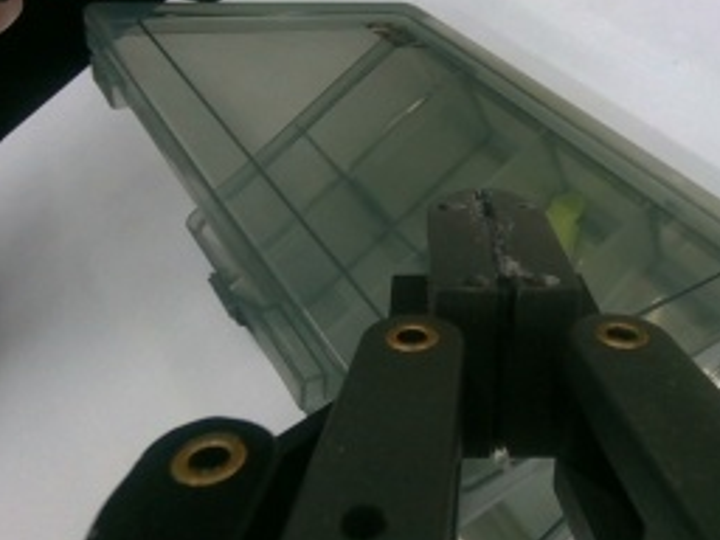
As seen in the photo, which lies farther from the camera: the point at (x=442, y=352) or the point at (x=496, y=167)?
The point at (x=496, y=167), it's more distant.
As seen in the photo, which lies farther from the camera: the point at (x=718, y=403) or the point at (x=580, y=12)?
The point at (x=580, y=12), it's more distant.
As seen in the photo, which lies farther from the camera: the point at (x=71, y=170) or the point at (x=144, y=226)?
The point at (x=71, y=170), it's more distant.
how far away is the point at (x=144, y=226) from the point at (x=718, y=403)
About 13.4 in apart.
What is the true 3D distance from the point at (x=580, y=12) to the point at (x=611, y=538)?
Roughly 11.0 in.
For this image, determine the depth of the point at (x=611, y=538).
2.6 in.
